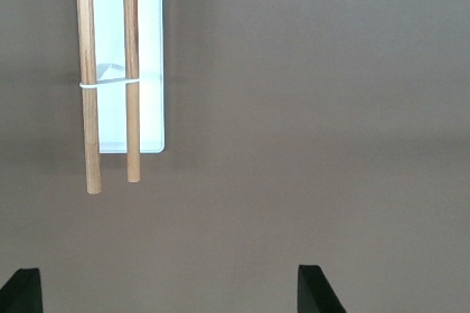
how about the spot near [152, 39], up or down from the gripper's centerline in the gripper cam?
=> Up.
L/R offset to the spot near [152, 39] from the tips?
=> Left 50 millimeters.
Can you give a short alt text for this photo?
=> Wooden rods and a pale rectangular object on a brownish-grey surface
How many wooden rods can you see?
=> You can see two wooden rods.
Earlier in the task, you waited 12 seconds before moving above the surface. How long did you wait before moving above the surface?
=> 12 seconds
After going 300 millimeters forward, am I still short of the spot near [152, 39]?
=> Yes.
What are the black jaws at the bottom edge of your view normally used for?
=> They are normally used for gripping and holding objects.
